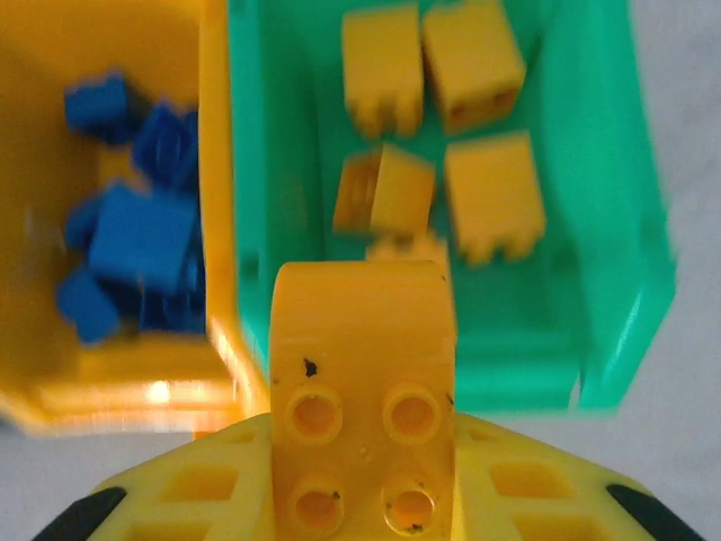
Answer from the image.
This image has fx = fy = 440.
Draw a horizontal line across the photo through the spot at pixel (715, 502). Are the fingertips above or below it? above
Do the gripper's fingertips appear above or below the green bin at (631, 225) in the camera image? below
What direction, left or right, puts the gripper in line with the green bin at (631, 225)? right
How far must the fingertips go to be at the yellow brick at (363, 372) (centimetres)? 3.0 centimetres
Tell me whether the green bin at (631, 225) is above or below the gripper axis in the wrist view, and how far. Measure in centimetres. up by 3.2 centimetres
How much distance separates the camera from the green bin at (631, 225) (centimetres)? 11.8 centimetres
